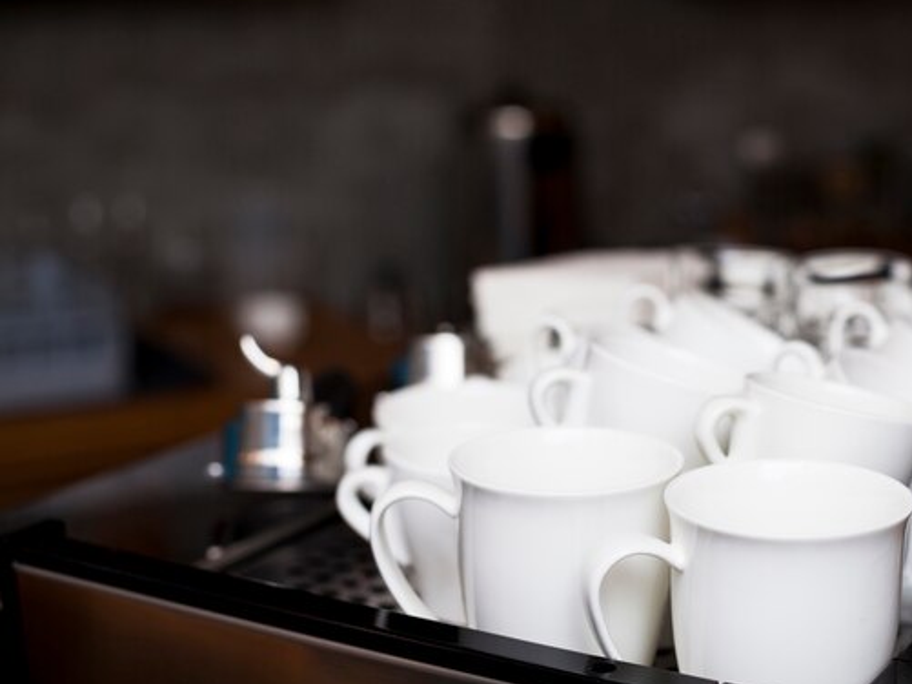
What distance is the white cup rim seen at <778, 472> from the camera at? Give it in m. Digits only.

0.796

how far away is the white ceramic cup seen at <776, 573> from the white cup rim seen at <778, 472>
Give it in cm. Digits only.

8.3

